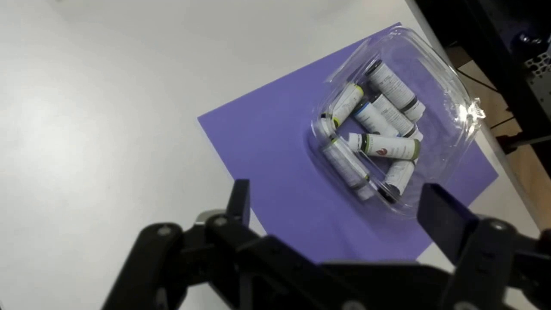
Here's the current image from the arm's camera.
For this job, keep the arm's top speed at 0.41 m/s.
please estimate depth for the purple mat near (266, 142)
~33.3 cm
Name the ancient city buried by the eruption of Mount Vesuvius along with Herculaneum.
Pompeii.
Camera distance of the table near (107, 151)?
~28.0 cm
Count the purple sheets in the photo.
One purple sheet.
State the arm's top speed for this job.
The arm's top speed for this job is 0.41 m/s.
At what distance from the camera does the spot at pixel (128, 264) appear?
~9.1 cm
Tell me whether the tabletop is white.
Yes, the tabletop is white.
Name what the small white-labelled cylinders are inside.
A clear plastic container.
